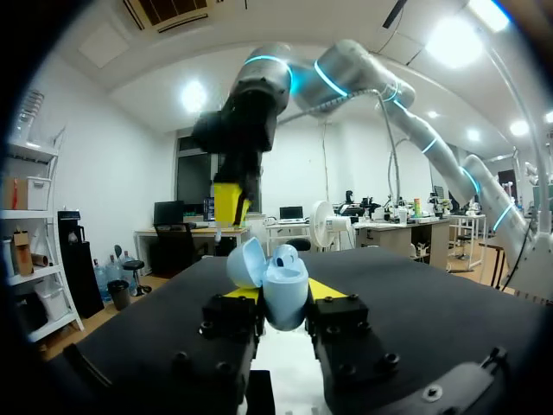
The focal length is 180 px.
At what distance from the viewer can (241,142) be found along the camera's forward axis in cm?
19.7

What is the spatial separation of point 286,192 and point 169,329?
8.718 ft

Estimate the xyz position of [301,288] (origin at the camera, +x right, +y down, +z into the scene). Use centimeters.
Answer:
(1.0, 4.4, 9.8)

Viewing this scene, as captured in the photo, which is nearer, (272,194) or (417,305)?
(417,305)

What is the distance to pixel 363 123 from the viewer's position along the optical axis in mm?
2647

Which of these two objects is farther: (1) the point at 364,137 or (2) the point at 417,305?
(1) the point at 364,137

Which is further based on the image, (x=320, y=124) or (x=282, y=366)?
(x=320, y=124)

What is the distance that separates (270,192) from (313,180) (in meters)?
0.683

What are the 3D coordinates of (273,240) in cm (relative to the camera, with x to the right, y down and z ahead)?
(-14.9, 39.2, 239.9)

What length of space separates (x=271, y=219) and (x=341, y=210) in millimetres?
930

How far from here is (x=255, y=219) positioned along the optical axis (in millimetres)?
2654

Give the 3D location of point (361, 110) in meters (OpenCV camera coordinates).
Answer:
(1.231, -1.618, 2.400)

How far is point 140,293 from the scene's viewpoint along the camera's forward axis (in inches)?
57.43

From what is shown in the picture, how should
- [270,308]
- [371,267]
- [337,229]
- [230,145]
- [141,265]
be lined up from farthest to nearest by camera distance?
[141,265] > [337,229] > [371,267] > [230,145] > [270,308]

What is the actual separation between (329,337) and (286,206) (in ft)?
8.922

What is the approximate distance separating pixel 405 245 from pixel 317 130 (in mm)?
2249

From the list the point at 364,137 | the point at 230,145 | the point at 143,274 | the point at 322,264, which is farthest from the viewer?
the point at 364,137

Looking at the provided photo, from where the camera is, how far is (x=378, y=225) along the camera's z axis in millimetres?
1507

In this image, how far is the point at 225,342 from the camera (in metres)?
0.062

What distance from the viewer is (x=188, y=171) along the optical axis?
2.856 metres

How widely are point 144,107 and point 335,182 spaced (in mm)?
3140

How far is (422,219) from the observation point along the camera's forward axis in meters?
1.411

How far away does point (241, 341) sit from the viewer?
0.064 meters
